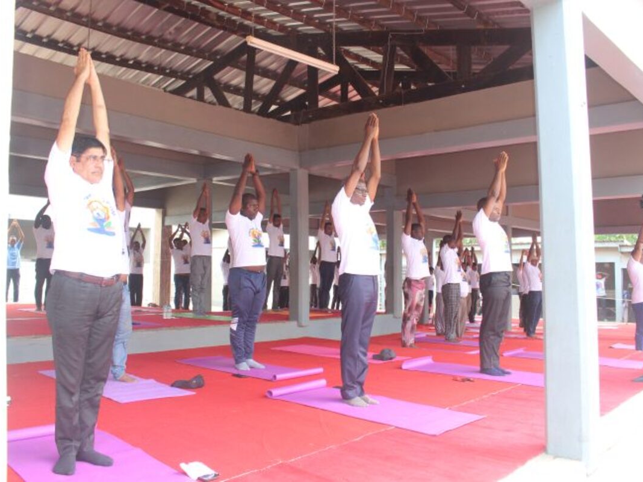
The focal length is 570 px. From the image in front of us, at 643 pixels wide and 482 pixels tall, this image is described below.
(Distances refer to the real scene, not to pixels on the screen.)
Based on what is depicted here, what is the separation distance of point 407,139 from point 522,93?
166 cm

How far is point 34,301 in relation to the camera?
14.8 meters

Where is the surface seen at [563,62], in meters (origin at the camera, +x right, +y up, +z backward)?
(1.38, 1.02, -3.26)

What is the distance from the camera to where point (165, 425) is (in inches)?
142

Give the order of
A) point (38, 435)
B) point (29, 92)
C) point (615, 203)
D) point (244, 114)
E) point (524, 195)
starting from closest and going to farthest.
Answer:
1. point (38, 435)
2. point (29, 92)
3. point (244, 114)
4. point (524, 195)
5. point (615, 203)

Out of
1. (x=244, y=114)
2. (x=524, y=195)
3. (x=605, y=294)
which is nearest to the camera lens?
(x=244, y=114)

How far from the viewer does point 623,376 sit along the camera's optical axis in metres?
5.95

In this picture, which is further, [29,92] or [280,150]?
[280,150]

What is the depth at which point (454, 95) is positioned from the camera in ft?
25.8

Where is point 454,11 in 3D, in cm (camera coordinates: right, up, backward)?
(186, 321, -801)

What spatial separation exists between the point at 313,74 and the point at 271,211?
2.60 meters

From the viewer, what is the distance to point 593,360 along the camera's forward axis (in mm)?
3195

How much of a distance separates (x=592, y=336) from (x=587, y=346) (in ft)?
0.29

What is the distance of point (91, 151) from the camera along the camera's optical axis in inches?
108

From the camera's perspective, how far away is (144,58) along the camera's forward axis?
33.3ft

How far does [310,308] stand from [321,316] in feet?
10.4

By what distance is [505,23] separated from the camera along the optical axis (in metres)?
8.22

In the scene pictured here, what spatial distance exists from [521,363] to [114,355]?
453 centimetres

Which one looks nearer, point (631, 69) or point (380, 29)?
point (631, 69)

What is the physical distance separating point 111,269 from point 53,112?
4.47 meters

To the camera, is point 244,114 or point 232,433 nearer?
point 232,433

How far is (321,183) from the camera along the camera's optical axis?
1280cm

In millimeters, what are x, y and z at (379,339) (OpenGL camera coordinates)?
(955, -1627, -9404)
